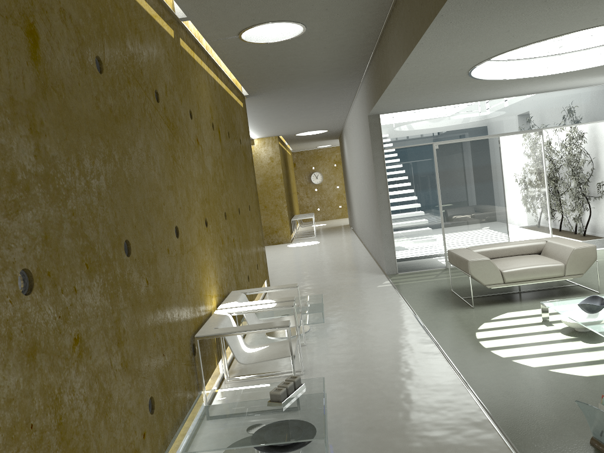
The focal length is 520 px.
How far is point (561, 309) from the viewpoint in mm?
4952

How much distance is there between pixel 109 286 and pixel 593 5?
3.81m

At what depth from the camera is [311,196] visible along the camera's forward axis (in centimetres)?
2391

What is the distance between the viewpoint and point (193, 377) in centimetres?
385

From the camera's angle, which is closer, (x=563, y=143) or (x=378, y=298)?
(x=378, y=298)

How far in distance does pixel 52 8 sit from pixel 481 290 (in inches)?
239

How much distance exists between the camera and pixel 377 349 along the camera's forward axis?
5.11 metres

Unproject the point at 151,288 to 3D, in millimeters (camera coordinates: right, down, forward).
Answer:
(-917, 375, 3181)

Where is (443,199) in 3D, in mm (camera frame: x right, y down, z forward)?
(2367, -448, 8729)

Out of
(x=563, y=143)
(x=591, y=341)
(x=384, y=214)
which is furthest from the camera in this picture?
(x=563, y=143)

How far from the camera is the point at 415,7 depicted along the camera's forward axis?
4.17 m

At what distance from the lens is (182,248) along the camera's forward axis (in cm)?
397

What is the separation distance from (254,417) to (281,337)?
272 cm

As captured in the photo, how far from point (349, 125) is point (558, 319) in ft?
29.2

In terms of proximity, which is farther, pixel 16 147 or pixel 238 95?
pixel 238 95

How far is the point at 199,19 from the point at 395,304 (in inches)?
163

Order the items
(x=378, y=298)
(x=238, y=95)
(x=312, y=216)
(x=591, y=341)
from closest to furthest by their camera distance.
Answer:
(x=591, y=341) → (x=378, y=298) → (x=238, y=95) → (x=312, y=216)

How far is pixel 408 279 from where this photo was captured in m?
8.27

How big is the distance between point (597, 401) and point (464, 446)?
1066 millimetres

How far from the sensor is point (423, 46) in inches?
173

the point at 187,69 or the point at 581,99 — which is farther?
the point at 581,99

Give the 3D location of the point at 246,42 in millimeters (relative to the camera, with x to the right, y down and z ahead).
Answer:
(-603, -2008, 5718)

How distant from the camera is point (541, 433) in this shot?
3.18 m
